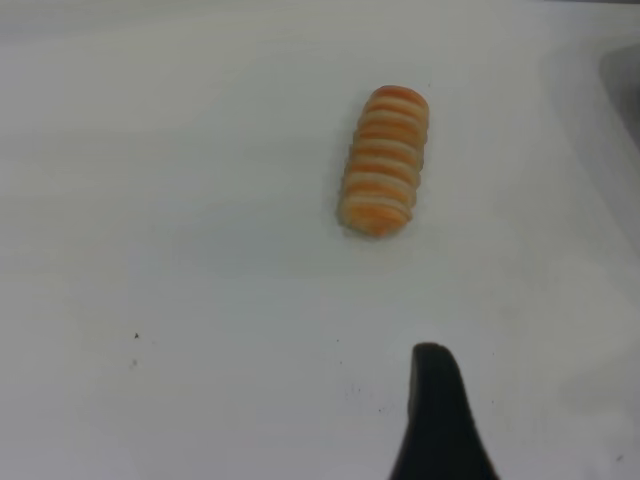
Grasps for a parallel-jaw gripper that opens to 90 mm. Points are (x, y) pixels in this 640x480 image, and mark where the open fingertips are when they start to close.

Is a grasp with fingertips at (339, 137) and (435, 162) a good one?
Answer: Yes

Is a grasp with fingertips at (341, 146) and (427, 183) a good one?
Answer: Yes

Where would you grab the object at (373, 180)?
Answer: [[337, 152], [431, 176]]

